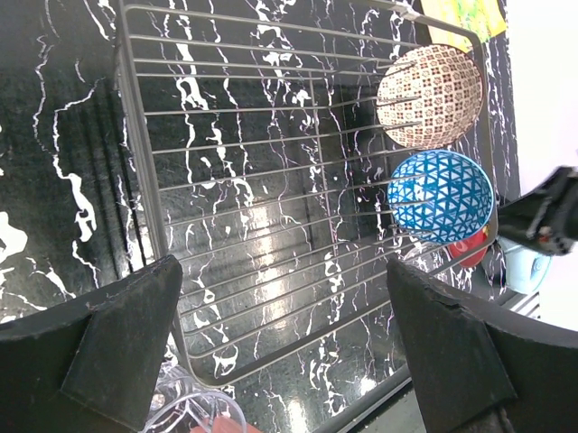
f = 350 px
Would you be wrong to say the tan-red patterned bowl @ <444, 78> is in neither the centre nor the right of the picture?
Yes
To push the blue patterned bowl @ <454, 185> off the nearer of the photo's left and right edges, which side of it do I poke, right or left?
Left
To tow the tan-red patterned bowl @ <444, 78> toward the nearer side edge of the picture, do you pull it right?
Yes
